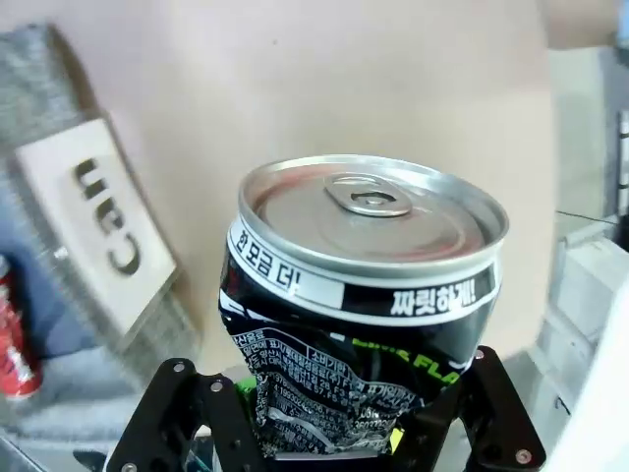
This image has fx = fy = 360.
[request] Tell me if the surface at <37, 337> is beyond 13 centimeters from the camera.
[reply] Yes
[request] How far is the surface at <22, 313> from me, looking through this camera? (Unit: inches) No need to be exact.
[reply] The depth is 9 inches.
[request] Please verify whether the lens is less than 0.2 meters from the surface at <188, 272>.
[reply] No
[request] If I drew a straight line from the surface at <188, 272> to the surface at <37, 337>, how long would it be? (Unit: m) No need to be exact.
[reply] Somewhere around 0.17 meters.
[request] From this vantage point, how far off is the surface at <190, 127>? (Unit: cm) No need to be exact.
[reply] Its depth is about 20 centimeters.
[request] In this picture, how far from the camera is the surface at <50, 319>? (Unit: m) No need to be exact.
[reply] Somewhere near 0.24 meters.
